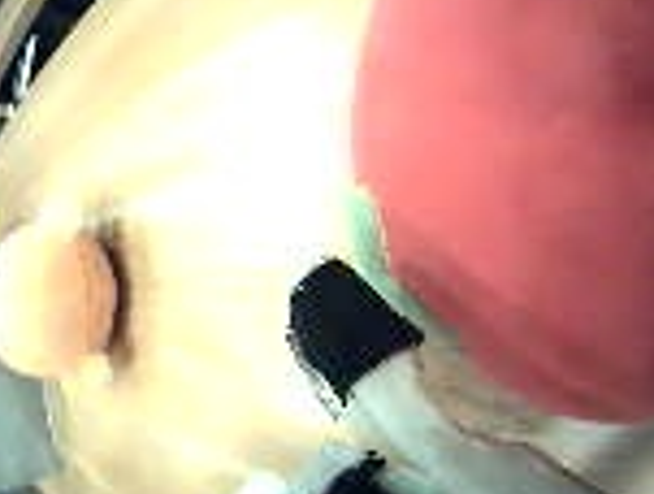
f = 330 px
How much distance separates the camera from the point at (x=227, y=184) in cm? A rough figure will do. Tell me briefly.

16 cm or so.

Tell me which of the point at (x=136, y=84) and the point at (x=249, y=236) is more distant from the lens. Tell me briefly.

The point at (x=136, y=84) is more distant.

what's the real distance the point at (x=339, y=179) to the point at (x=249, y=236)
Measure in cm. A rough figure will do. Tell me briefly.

I get 5 cm.

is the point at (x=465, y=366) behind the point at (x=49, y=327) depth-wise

no

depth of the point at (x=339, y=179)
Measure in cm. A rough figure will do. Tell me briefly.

Roughly 14 cm.

